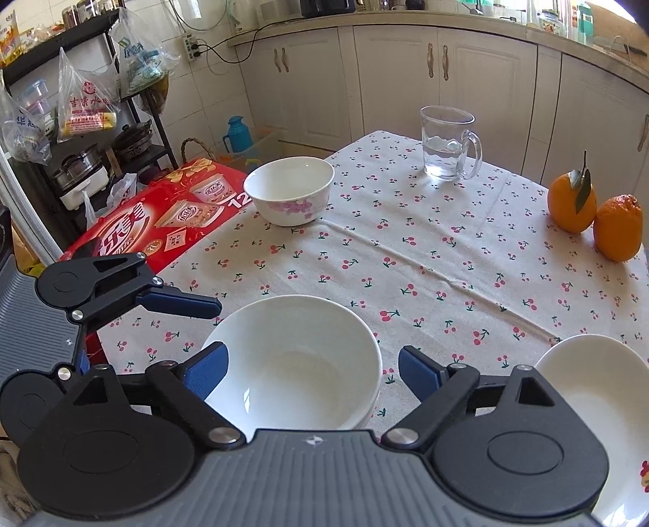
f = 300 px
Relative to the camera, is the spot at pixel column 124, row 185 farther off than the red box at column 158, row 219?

Yes.

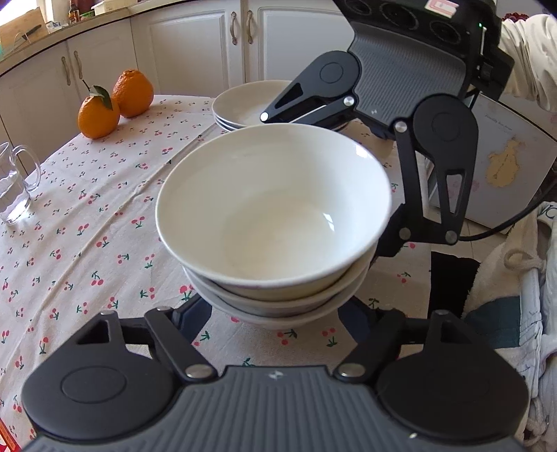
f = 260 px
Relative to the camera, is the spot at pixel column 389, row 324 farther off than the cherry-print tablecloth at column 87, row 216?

No.

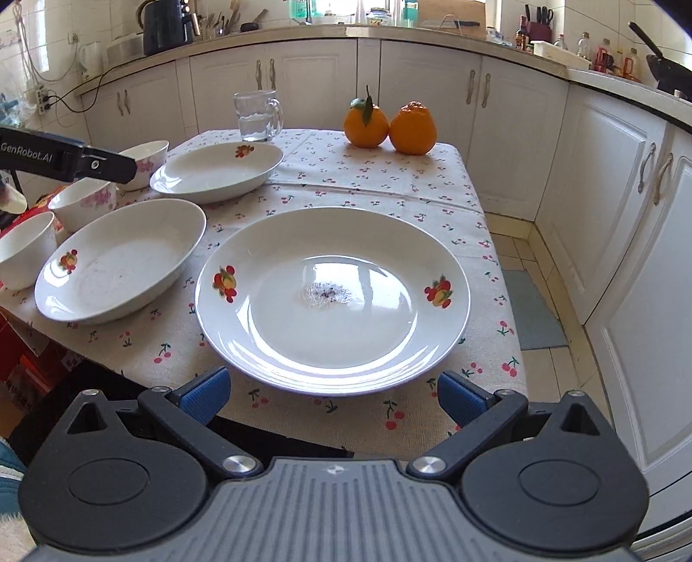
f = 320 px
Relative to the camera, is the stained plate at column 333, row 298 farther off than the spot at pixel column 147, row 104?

No.

